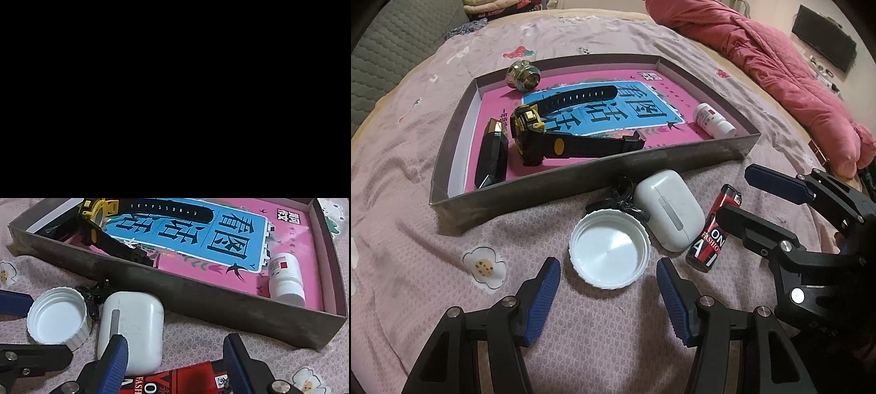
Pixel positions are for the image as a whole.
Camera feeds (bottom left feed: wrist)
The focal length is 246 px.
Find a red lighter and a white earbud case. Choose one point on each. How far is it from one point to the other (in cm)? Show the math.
Red lighter: pixel (176, 387), depth ≈ 13.9 cm
White earbud case: pixel (130, 329), depth ≈ 15.6 cm
Gap in the image plane ≈ 4.4 cm
Depth gap = 15.6 - 13.9 = 1.7 cm
Distance = √(gap in the image plane² + depth gap²) = √(4.4² + 1.7²) = 4.7 cm
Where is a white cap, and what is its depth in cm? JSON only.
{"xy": [59, 315], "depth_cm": 17.2}
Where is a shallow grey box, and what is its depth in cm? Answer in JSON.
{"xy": [220, 305], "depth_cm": 15.8}
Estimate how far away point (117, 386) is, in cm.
9.7
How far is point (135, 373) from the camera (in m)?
0.15
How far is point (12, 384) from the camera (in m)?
0.09
